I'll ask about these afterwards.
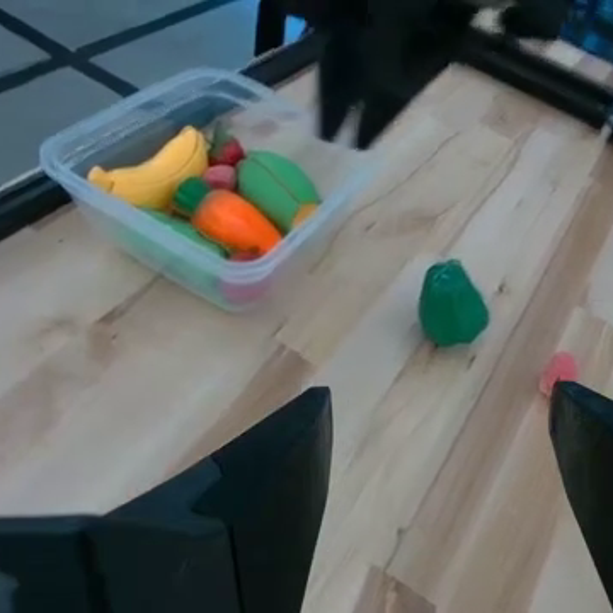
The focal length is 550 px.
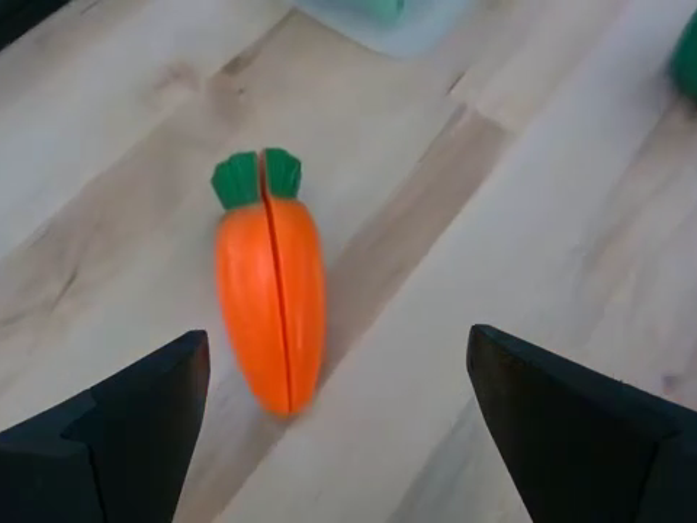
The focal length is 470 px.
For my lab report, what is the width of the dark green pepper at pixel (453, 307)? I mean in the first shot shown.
4.4 centimetres
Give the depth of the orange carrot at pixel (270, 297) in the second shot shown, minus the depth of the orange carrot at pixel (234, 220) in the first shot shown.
-23.0 centimetres
